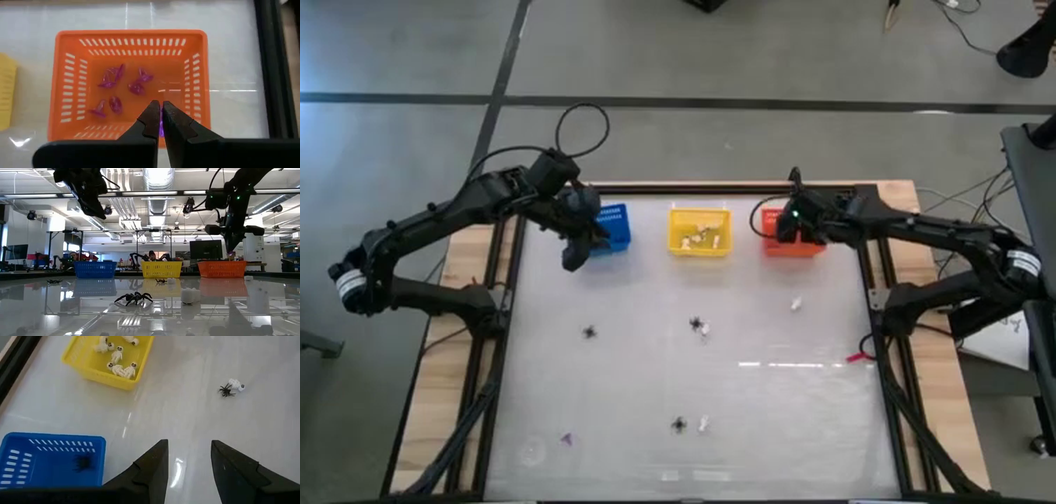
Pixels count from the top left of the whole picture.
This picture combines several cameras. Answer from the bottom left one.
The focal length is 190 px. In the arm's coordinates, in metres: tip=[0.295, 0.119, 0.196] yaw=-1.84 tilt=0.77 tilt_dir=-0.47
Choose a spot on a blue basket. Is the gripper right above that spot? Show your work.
Blue basket: pixel (20, 444)
Spot straight below the gripper: (156, 476)
Offset right in the picture ~ -0.175 m
Offset up in the picture ~ 0.032 m
Picture right, in the arm's axes = (cos(yaw), sin(yaw)) = (cos(-1.84), sin(-1.84)) = (-0.266, -0.964)
Picture up, in the arm's axes = (-sin(yaw), cos(yaw)) = (0.964, -0.266)
Move = offset right * picture right + offset up * picture up = -0.175 * (-0.266, -0.964) + 0.032 * (0.964, -0.266) = (0.077, 0.160) m
Target = tip + move = (0.295, 0.119) + (0.077, 0.160) = (0.372, 0.279) m
Distance to move = sqrt(0.077**2 + 0.160**2) = 0.178 m
Lined up (within 0.02 m)? 0.178 >= 0.02, so no
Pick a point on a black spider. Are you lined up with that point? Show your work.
Black spider: pixel (83, 462)
Spot straight below the gripper: (156, 476)
Offset right in the picture ~ -0.108 m
Offset up in the picture ~ 0.017 m
Picture right, in the arm's axes = (cos(yaw), sin(yaw)) = (cos(-1.84), sin(-1.84)) = (-0.266, -0.964)
Picture up, in the arm's axes = (-sin(yaw), cos(yaw)) = (0.964, -0.266)
Move = offset right * picture right + offset up * picture up = -0.108 * (-0.266, -0.964) + 0.017 * (0.964, -0.266) = (0.045, 0.100) m
Target = tip + move = (0.295, 0.119) + (0.045, 0.100) = (0.340, 0.219) m
Distance to move = sqrt(0.045**2 + 0.100**2) = 0.110 m
Lined up (within 0.02 m)? 0.110 >= 0.02, so no
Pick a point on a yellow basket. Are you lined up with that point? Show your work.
Yellow basket: pixel (82, 359)
Spot straight below the gripper: (156, 476)
Offset right in the picture ~ -0.133 m
Offset up in the picture ~ 0.180 m
Picture right, in the arm's axes = (cos(yaw), sin(yaw)) = (cos(-1.84), sin(-1.84)) = (-0.266, -0.964)
Picture up, in the arm's axes = (-sin(yaw), cos(yaw)) = (0.964, -0.266)
Move = offset right * picture right + offset up * picture up = -0.133 * (-0.266, -0.964) + 0.180 * (0.964, -0.266) = (0.209, 0.080) m
Target = tip + move = (0.295, 0.119) + (0.209, 0.080) = (0.504, 0.199) m
Distance to move = sqrt(0.209**2 + 0.080**2) = 0.224 m
Lined up (within 0.02 m)? 0.224 >= 0.02, so no
